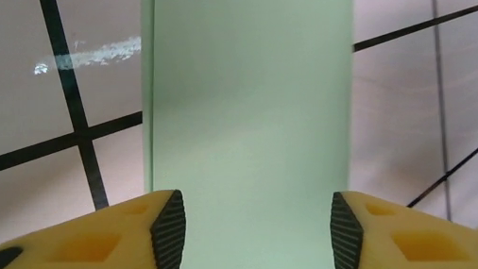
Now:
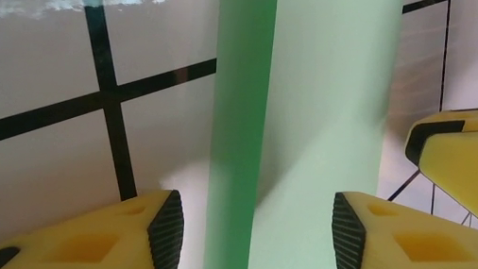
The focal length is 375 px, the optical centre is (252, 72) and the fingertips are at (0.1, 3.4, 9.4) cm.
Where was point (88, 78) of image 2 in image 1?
[63, 122]
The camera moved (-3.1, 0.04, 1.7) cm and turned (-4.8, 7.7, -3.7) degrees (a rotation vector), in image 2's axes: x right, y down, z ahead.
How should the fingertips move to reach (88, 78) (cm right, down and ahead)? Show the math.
Match in image 1: (63, 122)
Lens distortion: small
Corrected for the turn = (63, 122) rotated by (4.8, -7.7, 3.7) degrees = (-6, 78)
Shift in x = -6 - 88 = -94 px
Pixels from centre = -6 - 252 = -258 px
Depth = (focal length × move right - pixels from centre × move ahead) / shift = (375 × (-3.1) - (-258) × 1.7) / (-94) = (-1162.5 - (-438.6)) / (-94) = -723.9 / (-94) = 7.7 cm
Right of the camera = (x - centre x) × depth / focal length = (88 - 252) × 7.7 / 375 = -3.4 cm
Down from the camera = (y - centre y) × depth / focal length = (78 - 72) × 7.7 / 375 = 0.1 cm
From the fingertips = (right, down, depth) - fingertips = (-3.4, 0.1, 7.7) - (0.1, 3.4, 9.4) = (-3.5, -3.3, -1.7) cm
Between the fingers? no
